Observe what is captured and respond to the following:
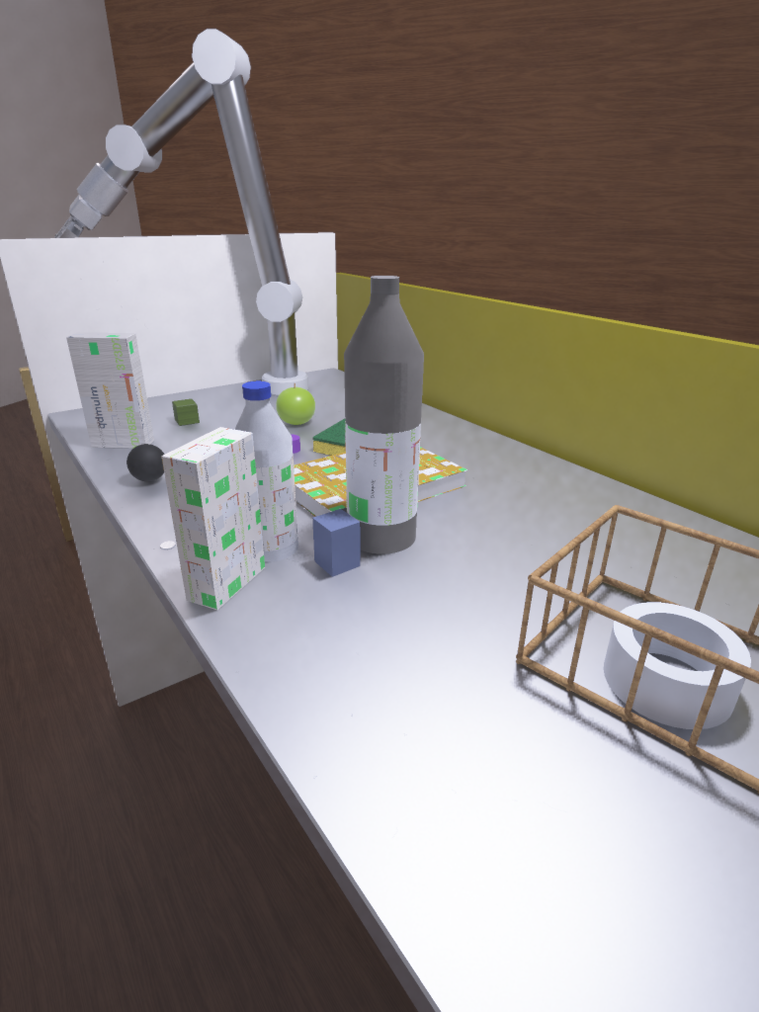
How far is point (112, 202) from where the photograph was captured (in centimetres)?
121.3

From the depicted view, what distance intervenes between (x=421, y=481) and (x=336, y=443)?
0.201 meters

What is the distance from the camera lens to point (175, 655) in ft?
5.146

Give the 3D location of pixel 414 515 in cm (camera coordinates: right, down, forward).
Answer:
(4.3, 1.1, 71.9)

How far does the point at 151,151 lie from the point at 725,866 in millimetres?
1410

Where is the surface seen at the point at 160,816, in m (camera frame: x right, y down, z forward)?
(-0.468, 0.664, 1.256)

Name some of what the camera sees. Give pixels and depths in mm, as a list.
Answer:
- box (215,514): 578 mm
- ball (145,463): 857 mm

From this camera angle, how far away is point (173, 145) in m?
4.085

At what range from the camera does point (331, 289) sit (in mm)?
1426

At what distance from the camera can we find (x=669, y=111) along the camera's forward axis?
117.53 inches

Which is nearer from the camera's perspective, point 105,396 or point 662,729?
point 662,729

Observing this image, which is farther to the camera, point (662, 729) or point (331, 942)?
point (331, 942)

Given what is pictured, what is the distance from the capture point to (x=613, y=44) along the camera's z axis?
2.961 metres

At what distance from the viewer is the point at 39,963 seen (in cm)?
101.3

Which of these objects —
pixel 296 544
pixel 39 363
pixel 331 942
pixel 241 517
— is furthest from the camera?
pixel 39 363

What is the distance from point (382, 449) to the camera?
2.140 ft

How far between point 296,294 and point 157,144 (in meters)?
0.386

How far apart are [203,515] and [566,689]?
36.9cm
